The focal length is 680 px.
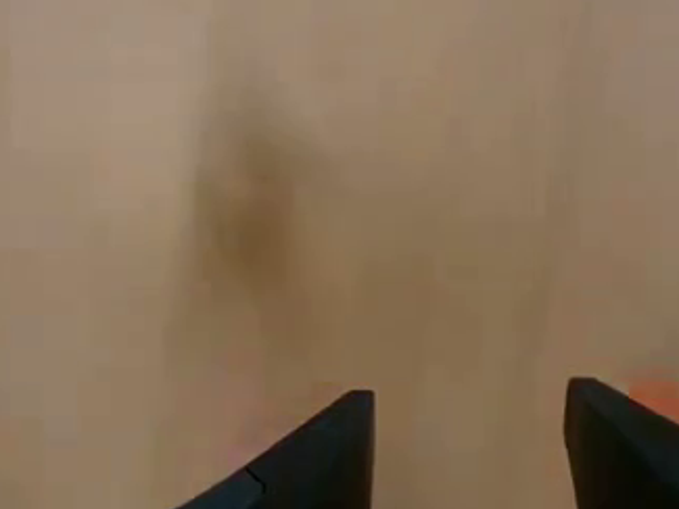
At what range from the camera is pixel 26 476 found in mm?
180

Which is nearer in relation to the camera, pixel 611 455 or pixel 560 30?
pixel 611 455

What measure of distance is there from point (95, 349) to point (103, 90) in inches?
2.58

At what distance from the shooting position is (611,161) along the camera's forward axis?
0.620ft

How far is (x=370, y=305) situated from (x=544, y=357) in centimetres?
5.4

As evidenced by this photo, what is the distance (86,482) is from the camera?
18.2 cm

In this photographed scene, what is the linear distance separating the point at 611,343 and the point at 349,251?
83 millimetres

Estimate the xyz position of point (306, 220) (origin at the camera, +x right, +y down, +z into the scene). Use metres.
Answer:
(-0.009, -0.009, 0.181)

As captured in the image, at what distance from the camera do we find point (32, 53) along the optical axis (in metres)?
0.17

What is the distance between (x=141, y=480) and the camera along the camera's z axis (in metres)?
0.18

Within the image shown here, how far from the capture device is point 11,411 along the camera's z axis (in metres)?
0.18

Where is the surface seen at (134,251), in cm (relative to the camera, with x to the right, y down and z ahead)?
(-5.2, -0.1, 17.7)

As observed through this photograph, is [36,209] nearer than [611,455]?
No

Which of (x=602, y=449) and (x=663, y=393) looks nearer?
(x=602, y=449)

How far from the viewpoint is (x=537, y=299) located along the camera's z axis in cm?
19.1

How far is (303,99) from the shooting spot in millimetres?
178

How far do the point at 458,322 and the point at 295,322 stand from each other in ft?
0.15

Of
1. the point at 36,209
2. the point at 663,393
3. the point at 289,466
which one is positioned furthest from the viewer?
the point at 663,393

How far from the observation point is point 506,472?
195 mm

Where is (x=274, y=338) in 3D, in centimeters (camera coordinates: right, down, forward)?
(-1.7, 2.3, 18.4)

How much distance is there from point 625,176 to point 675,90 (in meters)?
0.03

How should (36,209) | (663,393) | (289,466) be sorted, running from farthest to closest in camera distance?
(663,393) > (36,209) > (289,466)
